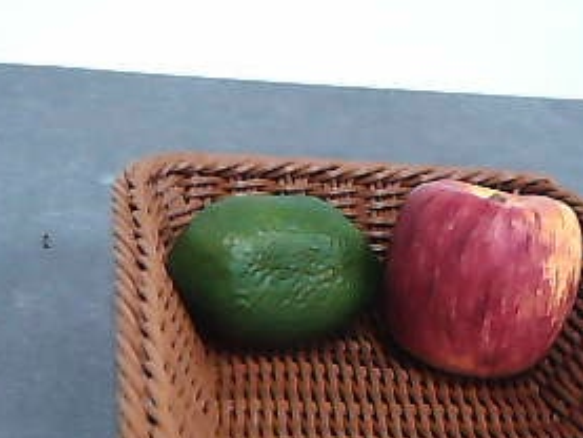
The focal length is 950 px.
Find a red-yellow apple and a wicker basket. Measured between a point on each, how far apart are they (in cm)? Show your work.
Red-yellow apple: at (483, 260), depth: about 33.1 cm
Wicker basket: at (230, 436), depth: about 32.8 cm
Gap across the image: about 10.7 cm
Depth gap = 33.1 - 32.8 = 0.3 cm
Straight-line distance = sqrt(gap across the image^2 + depth gap^2) = sqrt(10.7^2 + 0.3^2) = 10.7 cm
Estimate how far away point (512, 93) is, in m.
0.75
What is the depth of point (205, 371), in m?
0.35
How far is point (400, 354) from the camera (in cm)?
38.4
